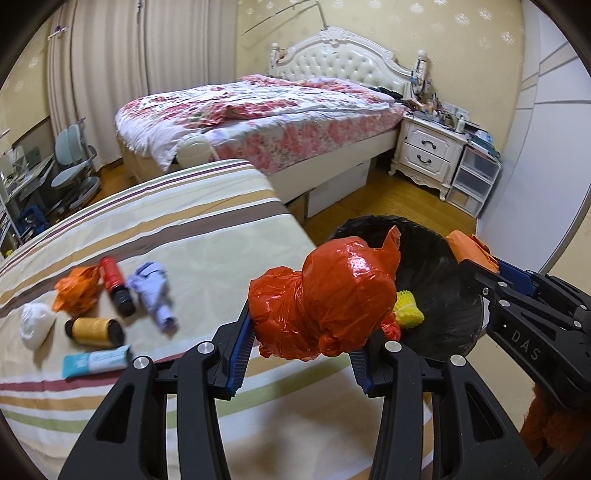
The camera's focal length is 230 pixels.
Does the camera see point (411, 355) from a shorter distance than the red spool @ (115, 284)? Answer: yes
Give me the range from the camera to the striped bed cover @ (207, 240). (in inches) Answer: 8.8 in
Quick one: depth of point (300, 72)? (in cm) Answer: 202.8 cm
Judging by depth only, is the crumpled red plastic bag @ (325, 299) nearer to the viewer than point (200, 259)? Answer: yes
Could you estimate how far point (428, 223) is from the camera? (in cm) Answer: 132.6 cm
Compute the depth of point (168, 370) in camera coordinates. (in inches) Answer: 2.6 in
